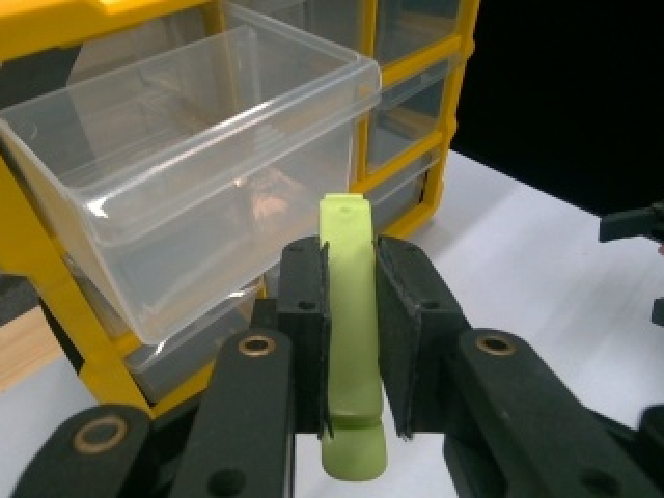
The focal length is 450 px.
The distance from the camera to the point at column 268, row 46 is 0.205 m.
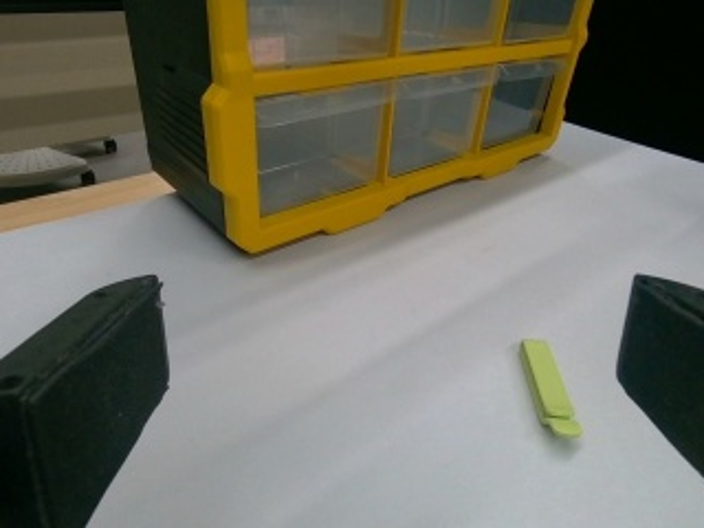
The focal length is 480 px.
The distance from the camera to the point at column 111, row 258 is 0.320 m.
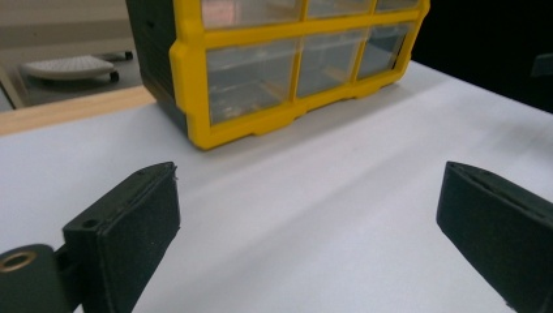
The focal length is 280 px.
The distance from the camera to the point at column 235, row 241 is 0.225 m.
